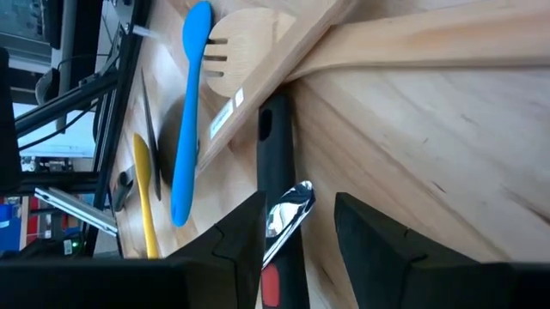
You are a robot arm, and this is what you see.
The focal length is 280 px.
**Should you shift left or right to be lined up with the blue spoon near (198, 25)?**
left

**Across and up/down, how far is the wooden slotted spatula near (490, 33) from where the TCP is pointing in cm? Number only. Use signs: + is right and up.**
5.9, 6.1

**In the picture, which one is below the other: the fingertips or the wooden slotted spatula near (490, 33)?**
the fingertips

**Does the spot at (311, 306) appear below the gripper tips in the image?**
yes

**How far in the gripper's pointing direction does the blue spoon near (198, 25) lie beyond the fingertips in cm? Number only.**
17.0

